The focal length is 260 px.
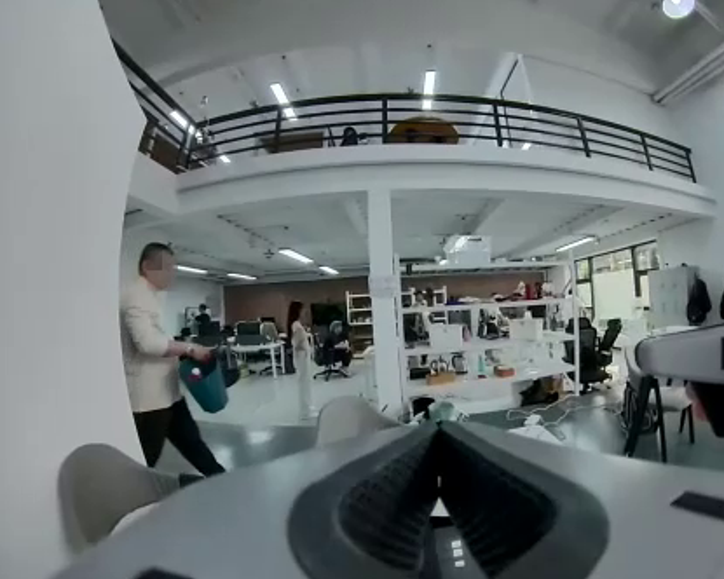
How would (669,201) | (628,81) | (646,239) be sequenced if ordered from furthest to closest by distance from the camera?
(646,239) → (628,81) → (669,201)

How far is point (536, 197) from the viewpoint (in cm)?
240.7

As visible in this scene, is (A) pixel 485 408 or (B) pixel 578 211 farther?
(B) pixel 578 211

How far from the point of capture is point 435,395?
2.461 meters

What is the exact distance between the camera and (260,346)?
5.658 metres

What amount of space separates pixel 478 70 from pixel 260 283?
7045mm

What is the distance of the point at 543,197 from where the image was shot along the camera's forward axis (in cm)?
239.3

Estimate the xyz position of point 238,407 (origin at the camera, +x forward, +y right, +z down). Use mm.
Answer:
(3679, -1870, 1680)

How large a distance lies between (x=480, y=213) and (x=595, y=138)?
6.760ft

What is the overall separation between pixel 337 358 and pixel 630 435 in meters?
5.113

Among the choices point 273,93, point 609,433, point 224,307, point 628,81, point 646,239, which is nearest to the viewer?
point 609,433

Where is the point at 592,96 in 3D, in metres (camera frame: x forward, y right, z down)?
(2.458, 3.274, -3.065)

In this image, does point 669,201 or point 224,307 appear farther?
point 224,307

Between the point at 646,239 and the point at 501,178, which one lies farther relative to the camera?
the point at 646,239

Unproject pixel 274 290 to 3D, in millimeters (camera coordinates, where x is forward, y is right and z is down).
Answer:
(6903, -2250, 20)

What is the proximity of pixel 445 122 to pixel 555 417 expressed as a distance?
3.586 metres

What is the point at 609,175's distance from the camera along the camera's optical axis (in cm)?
204.3

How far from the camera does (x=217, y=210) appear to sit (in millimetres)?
2917

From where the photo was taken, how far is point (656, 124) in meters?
2.198

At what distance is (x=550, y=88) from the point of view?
2.590m

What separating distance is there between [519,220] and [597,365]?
8.683ft

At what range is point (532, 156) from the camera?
2.220 meters

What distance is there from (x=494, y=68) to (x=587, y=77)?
6.250ft
